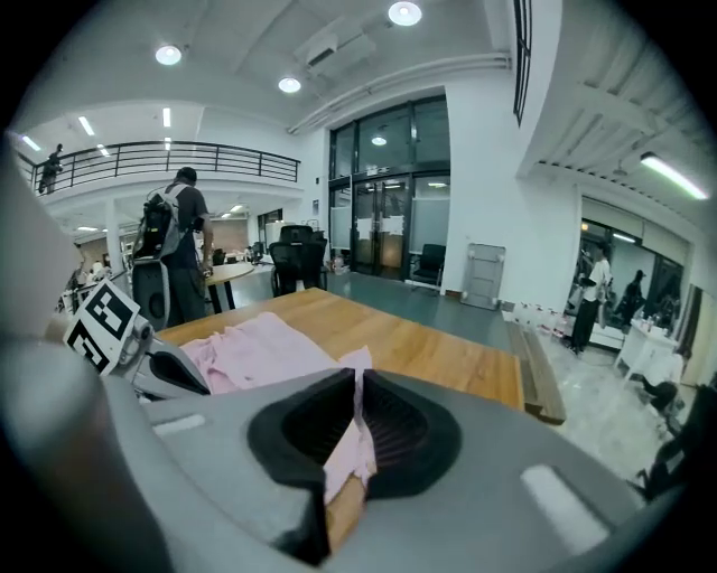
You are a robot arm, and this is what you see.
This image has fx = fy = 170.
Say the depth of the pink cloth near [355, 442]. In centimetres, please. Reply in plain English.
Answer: Close to 20cm.
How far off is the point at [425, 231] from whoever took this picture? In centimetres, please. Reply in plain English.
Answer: The point at [425, 231] sits about 350cm away.
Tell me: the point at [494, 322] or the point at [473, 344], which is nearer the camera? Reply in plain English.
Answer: The point at [473, 344] is in front.
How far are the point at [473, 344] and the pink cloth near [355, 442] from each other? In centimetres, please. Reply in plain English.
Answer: Approximately 47cm.
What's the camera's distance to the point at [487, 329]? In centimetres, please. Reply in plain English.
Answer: I'd estimate 201cm.
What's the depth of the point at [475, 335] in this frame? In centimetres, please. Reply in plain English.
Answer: Roughly 191cm from the viewpoint.
